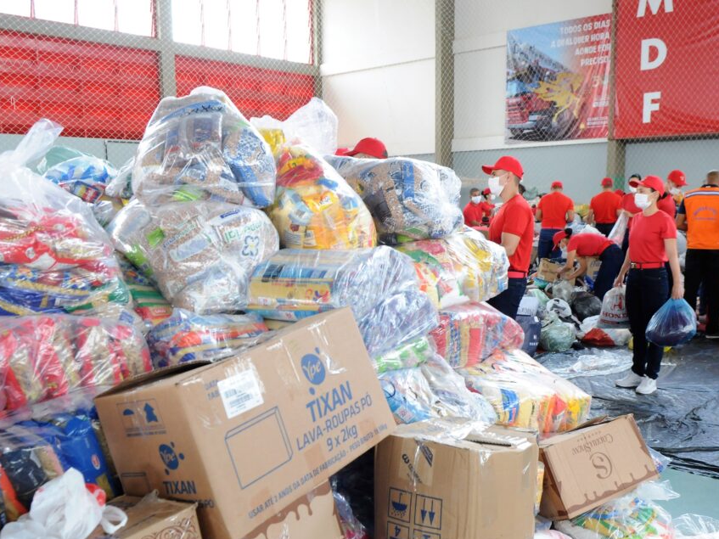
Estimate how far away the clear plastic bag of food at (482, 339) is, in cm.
238.3
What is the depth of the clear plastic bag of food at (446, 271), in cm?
244.9
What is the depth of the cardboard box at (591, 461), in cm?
202.7
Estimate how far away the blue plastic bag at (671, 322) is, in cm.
434.8
